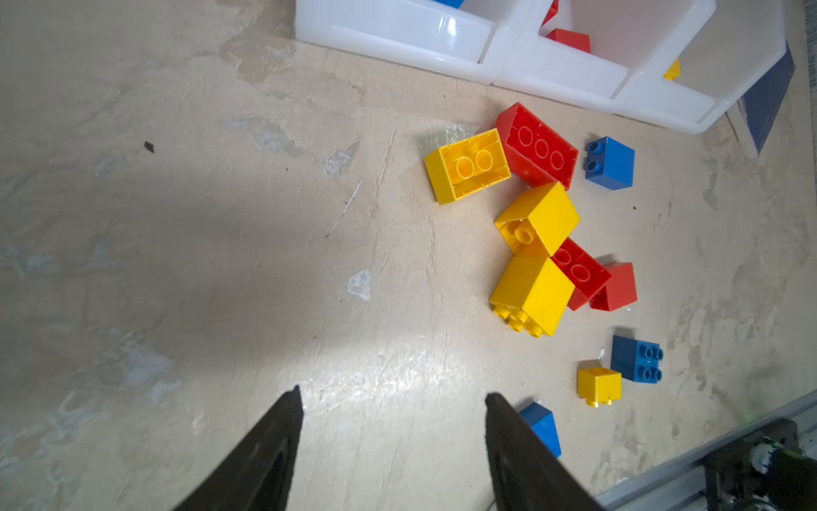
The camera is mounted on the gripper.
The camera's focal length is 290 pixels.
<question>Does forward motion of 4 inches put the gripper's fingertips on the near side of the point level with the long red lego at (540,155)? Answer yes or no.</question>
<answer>yes</answer>
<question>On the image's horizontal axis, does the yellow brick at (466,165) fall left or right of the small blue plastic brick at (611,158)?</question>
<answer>left</answer>
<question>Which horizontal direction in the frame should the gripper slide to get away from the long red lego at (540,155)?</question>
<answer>left</answer>
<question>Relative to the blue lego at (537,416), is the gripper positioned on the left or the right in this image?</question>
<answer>left</answer>
